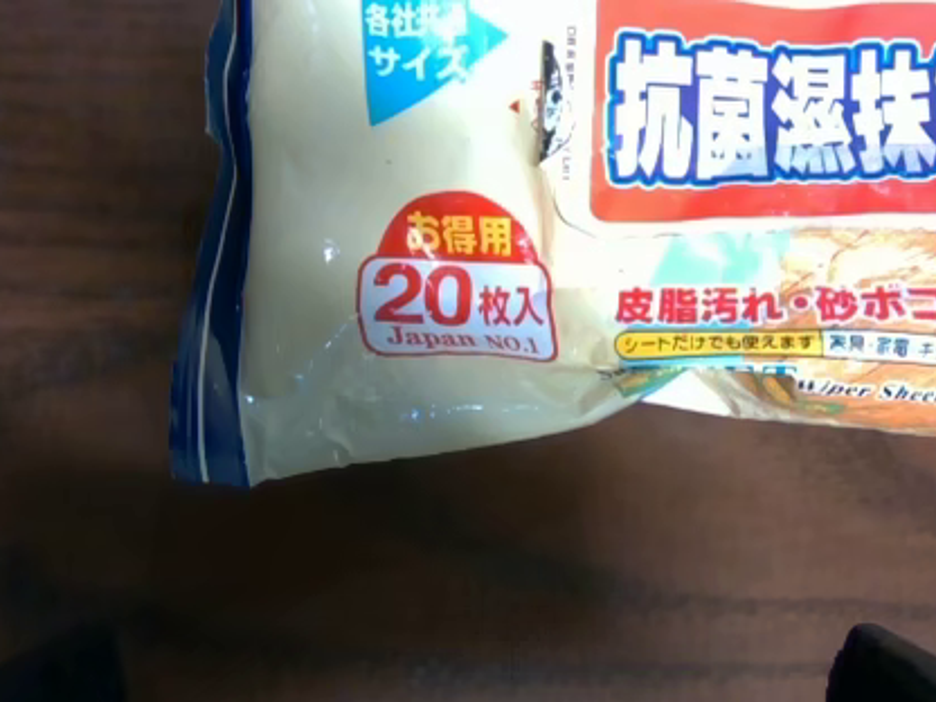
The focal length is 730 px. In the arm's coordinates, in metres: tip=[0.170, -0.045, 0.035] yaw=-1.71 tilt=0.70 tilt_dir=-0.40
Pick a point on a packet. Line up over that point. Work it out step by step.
Packet: pixel (784, 210)
Going straight down, the gripper lands at: (411, 632)
Offset right in the image ≈ 0.060 m
Offset up in the image ≈ 0.076 m
Image right, in the arm's axes = (cos(yaw), sin(yaw)) = (cos(-1.71), sin(-1.71)) = (-0.139, -0.990)
Image up, in the arm's axes = (-sin(yaw), cos(yaw)) = (0.990, -0.139)
Move = offset right × image right + offset up × image up = 0.060 × (-0.139, -0.990) + 0.076 × (0.990, -0.139) = (0.067, -0.070) m
Goal = tip + move = (0.170, -0.045) + (0.067, -0.070) = (0.237, -0.115) m
Length of the move = √(0.067² + (-0.070)²) = 0.097 m
Lined up to begin with (within 0.02 m)? 0.097 ≥ 0.02, so no
